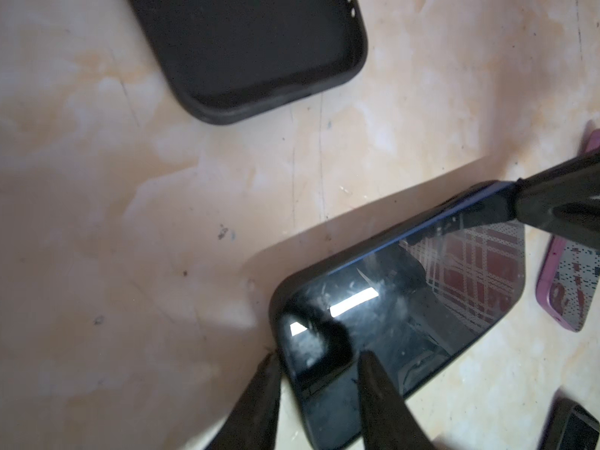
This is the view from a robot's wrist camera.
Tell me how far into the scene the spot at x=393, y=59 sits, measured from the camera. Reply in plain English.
It's about 4.4 in away.

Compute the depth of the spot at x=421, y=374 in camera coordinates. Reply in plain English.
I'd estimate 4.6 in.

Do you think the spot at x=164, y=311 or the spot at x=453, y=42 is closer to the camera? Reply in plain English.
The spot at x=164, y=311 is the nearer one.

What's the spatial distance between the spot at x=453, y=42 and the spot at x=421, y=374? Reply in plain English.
6.2 in or so.

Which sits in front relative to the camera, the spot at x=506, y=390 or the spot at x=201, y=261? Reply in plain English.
The spot at x=201, y=261, I think.

